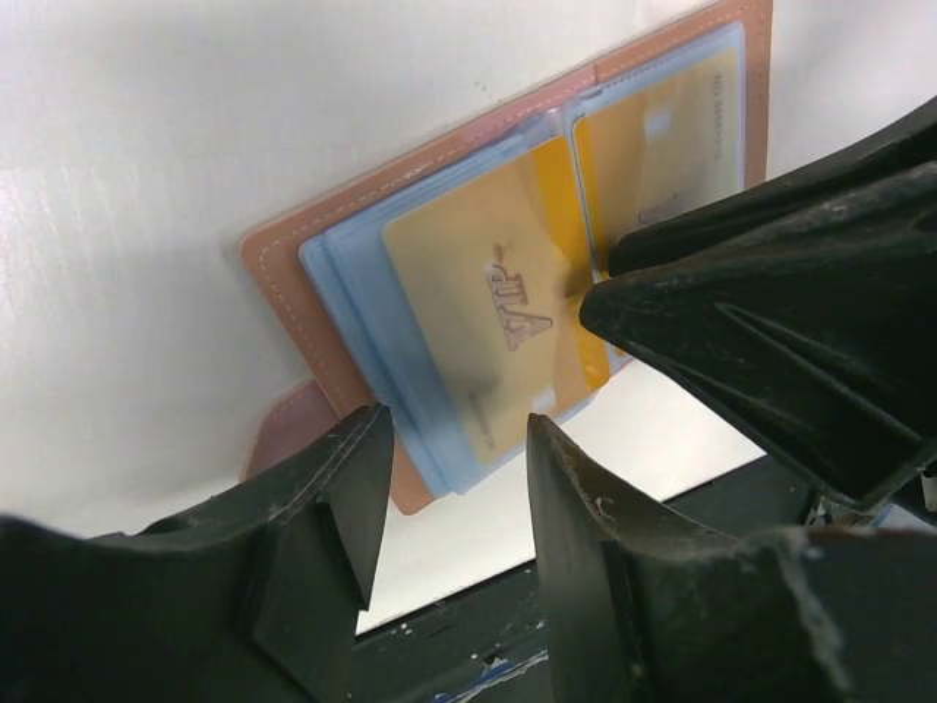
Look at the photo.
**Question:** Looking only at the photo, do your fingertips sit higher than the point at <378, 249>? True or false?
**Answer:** False.

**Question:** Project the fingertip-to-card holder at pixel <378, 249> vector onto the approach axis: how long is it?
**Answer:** About 2.5 cm.

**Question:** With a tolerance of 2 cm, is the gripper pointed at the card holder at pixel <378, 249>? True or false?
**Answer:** False.

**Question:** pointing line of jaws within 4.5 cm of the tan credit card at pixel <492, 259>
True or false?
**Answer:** True.

